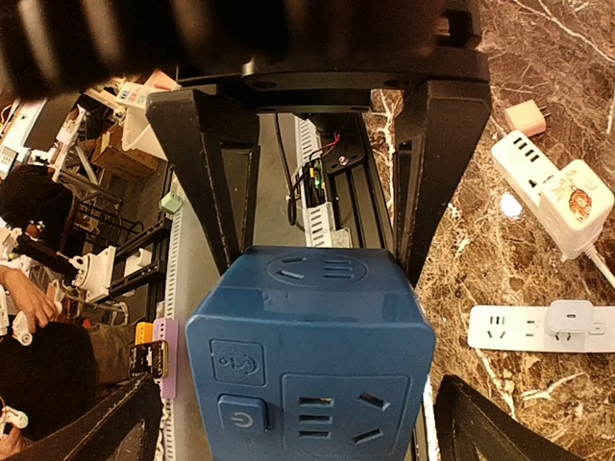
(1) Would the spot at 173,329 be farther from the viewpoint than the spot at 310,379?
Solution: Yes
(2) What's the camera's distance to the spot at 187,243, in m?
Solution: The picture puts the spot at 187,243 at a depth of 0.679 meters.
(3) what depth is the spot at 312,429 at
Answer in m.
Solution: In this image, the depth of the spot at 312,429 is roughly 0.076 meters.
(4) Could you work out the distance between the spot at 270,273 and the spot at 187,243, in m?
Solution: The spot at 187,243 lies at a distance from the spot at 270,273 of about 0.626 meters.
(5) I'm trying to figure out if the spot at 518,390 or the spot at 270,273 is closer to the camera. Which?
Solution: Of the spot at 518,390 and the spot at 270,273, the lower depth value goes to the spot at 270,273.
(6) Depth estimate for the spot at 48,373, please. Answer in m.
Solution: Seen from the camera, the spot at 48,373 lies at a depth of 0.631 meters.
